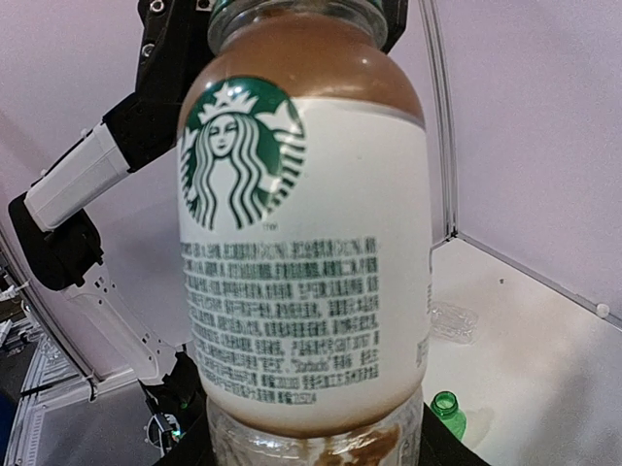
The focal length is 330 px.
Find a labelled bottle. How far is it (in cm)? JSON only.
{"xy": [305, 227], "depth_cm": 4.4}
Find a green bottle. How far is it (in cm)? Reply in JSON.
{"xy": [445, 408], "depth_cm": 30.3}
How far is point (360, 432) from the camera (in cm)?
4.9
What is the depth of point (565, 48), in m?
0.400
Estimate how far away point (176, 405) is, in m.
0.441
